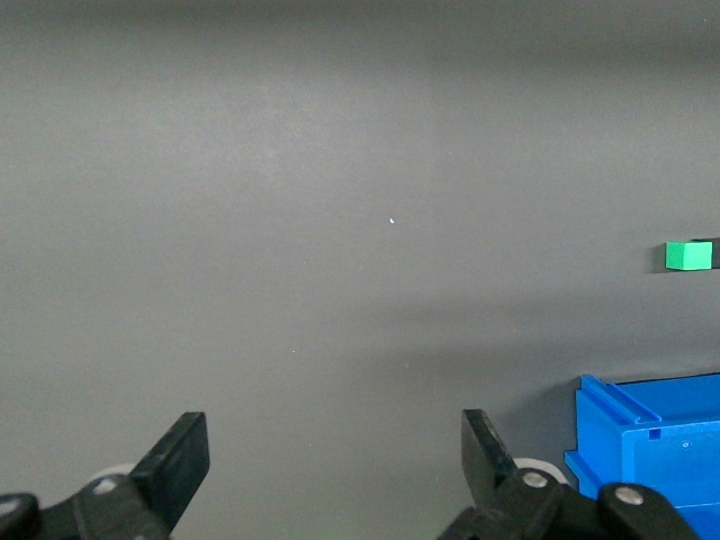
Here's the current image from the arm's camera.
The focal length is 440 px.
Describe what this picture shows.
A robot gripper's two black fingers reach over a mostly bare grey surface, with a blue plastic bin and a small green block on the right.
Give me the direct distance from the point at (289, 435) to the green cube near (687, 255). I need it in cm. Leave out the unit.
59.0
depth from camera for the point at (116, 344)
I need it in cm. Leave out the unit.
60.0
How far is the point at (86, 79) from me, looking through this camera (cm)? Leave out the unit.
54.5
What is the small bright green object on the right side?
It is a small green block.
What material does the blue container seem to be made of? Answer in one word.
Plastic
